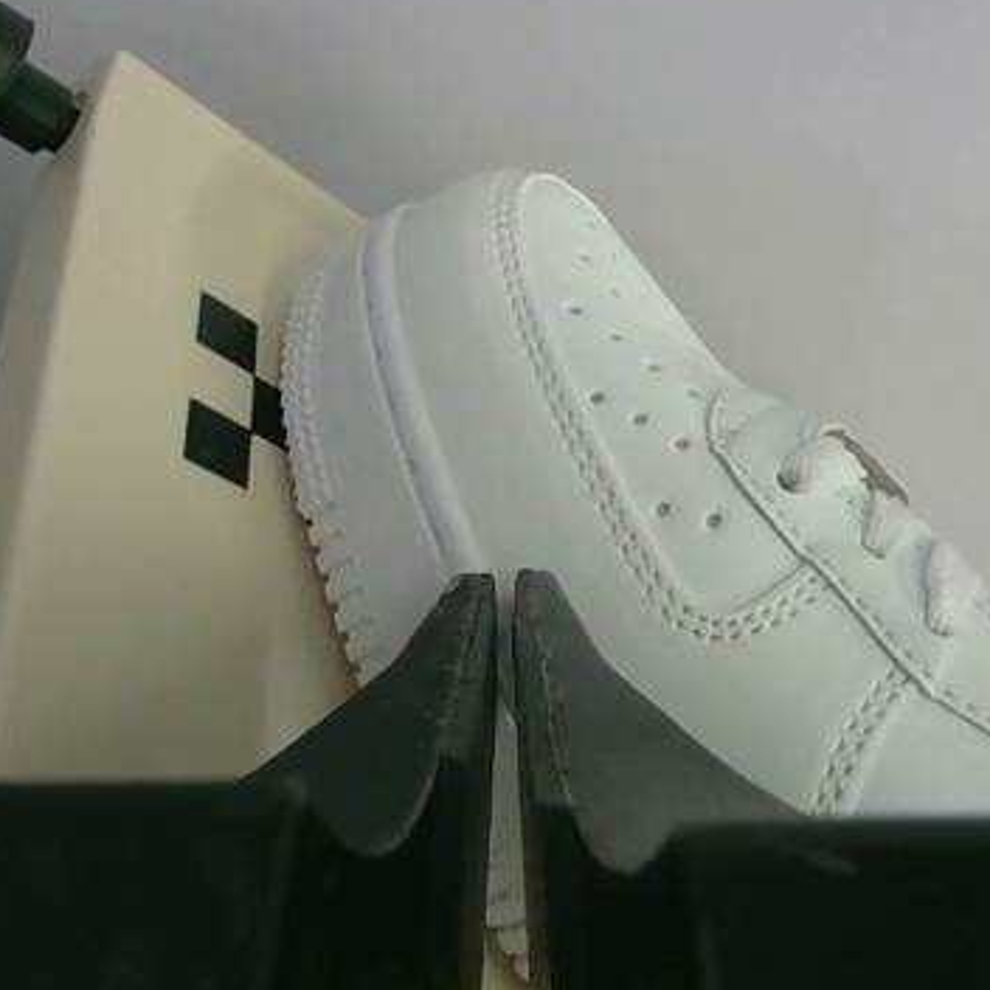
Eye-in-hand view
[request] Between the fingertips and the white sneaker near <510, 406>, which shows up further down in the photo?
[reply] The fingertips
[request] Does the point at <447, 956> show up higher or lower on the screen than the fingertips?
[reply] Lower
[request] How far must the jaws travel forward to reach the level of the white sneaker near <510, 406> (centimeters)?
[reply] Around 3.0 centimeters
